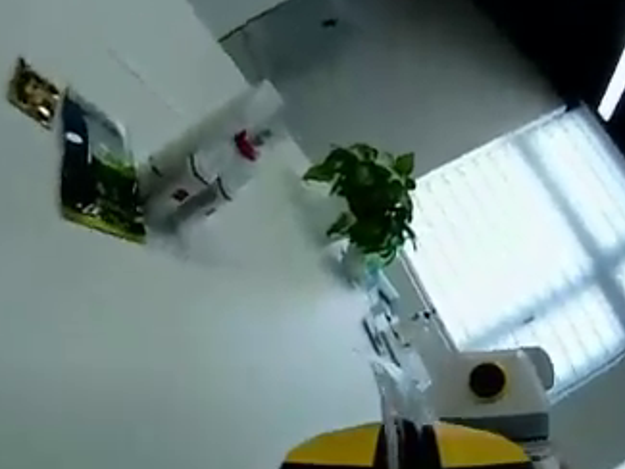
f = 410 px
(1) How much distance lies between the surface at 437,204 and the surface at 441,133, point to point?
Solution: 0.55m.
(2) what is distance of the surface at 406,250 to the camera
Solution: 2.66m.
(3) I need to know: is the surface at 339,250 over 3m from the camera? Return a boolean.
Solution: False
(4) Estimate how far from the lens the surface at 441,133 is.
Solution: 2.77m.
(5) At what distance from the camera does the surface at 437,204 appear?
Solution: 2.68m.
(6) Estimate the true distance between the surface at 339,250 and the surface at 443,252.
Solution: 1.40m.
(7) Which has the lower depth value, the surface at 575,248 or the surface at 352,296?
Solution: The surface at 352,296.
